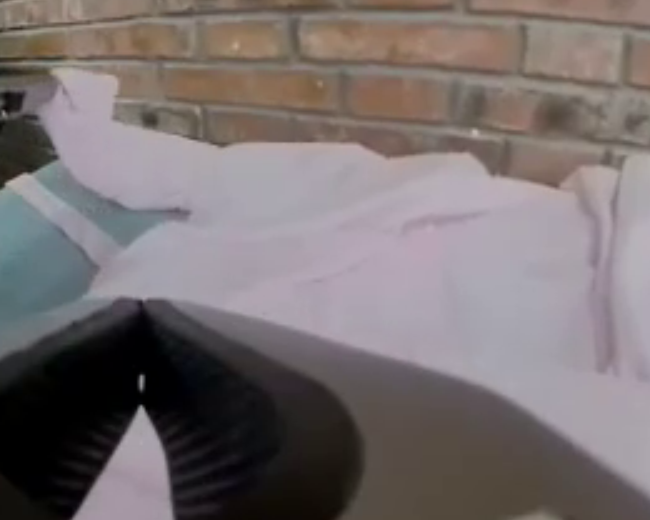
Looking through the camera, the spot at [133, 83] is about 44.6 cm away.
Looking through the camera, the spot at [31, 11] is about 38.7 cm away.
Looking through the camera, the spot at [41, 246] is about 28.2 cm away.
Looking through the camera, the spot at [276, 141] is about 46.6 cm away.
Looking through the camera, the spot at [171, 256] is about 28.1 cm away.
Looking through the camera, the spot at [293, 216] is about 33.4 cm away.
